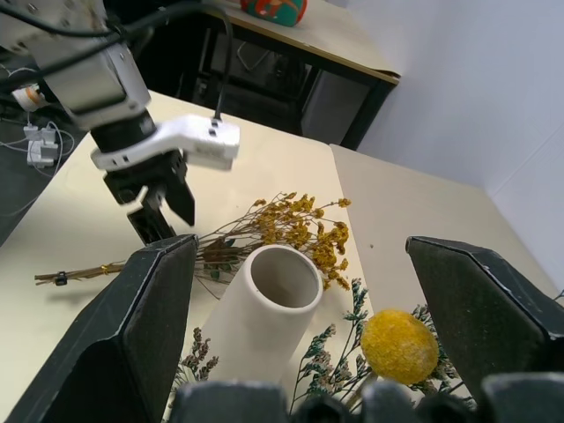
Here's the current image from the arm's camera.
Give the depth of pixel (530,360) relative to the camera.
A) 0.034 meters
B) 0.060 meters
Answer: B) 0.060 meters
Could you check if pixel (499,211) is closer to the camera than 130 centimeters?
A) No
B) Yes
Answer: B) Yes
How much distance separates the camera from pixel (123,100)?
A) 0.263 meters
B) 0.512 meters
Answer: A) 0.263 meters
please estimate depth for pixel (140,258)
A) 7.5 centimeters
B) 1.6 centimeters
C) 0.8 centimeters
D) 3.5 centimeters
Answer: A) 7.5 centimeters
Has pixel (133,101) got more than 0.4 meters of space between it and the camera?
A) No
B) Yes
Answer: A) No
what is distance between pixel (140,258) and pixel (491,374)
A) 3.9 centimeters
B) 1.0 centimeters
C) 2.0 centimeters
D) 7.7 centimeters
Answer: D) 7.7 centimeters
